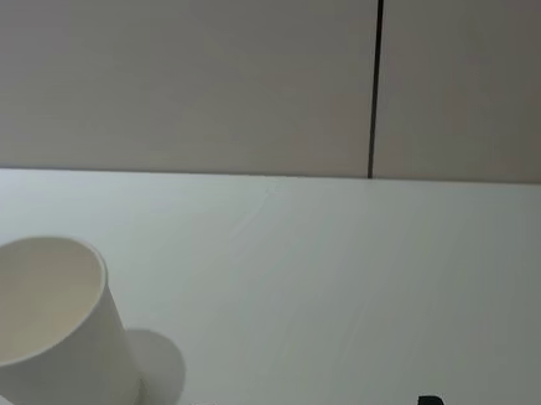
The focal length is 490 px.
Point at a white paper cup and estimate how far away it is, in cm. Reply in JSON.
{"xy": [34, 335], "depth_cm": 29.8}
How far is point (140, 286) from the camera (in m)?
0.408
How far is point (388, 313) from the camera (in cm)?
38.3
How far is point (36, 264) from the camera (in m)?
0.284
